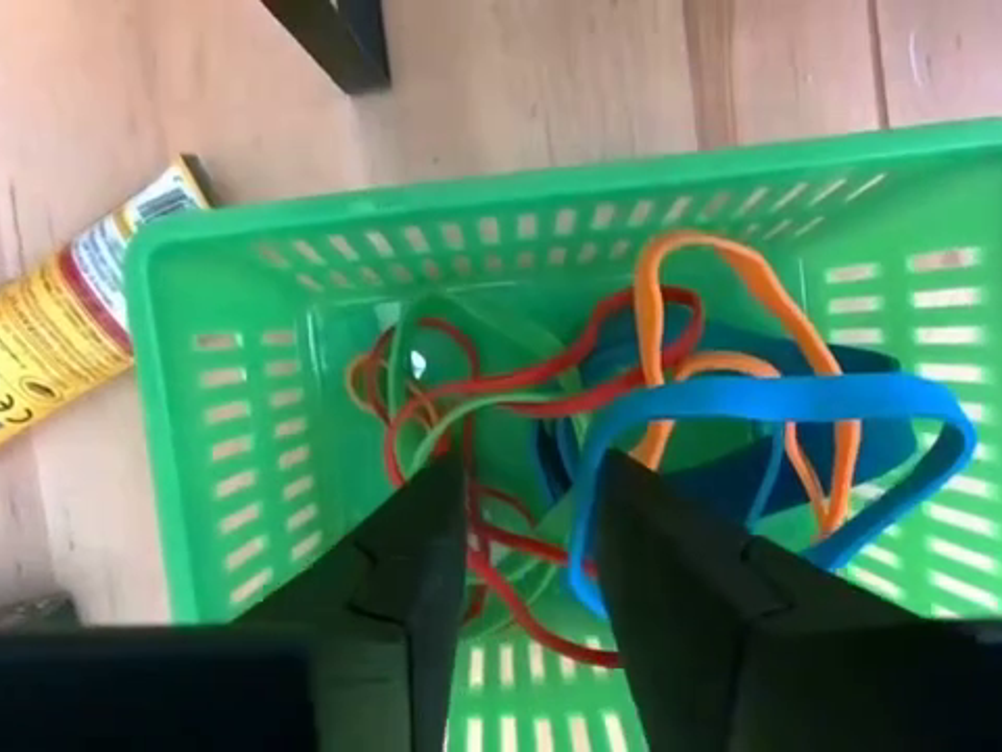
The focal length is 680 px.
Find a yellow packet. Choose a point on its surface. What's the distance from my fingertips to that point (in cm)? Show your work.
Where the fingertips would meet: pixel (546, 493), depth: about 10.9 cm
Yellow packet: pixel (11, 343), depth: about 15.2 cm
Ahead = object depth - fingertip depth = 15.2 - 10.9 = 4.3 cm
Right of the fingertips: about -11.7 cm
Down from the fingertips: about -2.6 cm
Straight-line distance = sqrt(ahead^2 + right^2 + down^2) = sqrt(4.3^2 + (-11.7)^2 + (-2.6)^2) = 12.7 cm
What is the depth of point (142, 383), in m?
0.118
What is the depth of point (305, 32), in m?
0.133
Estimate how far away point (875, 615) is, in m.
0.060
